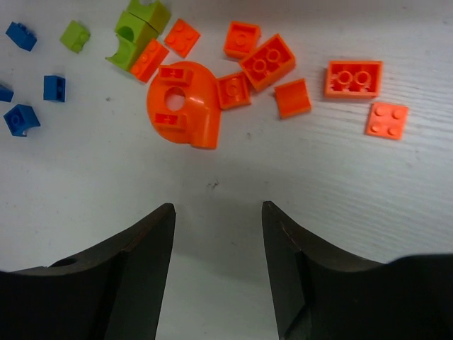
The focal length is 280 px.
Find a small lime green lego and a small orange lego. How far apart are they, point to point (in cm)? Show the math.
Small lime green lego: at (76, 35), depth: about 17.1 cm
Small orange lego: at (182, 37), depth: about 15.8 cm
Gap across the image: about 6.9 cm
Depth gap = 17.1 - 15.8 = 1.3 cm
Total distance = sqrt(gap across the image^2 + depth gap^2) = sqrt(6.9^2 + 1.3^2) = 7.0 cm
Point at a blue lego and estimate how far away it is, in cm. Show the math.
Position in the image: (18, 32)
Opposite edges: (15, 42), (27, 30)
Apparent size = sqrt((27 - 15)^2 + (42 - 30)^2) = 17 px
True size: about 1.1 cm
Distance from the camera = focal length * true size / apparent size = 280 * 1.1 / 17 = 18.1 cm
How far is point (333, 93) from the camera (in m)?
0.132
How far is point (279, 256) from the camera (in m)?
0.096
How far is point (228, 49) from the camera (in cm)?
14.6
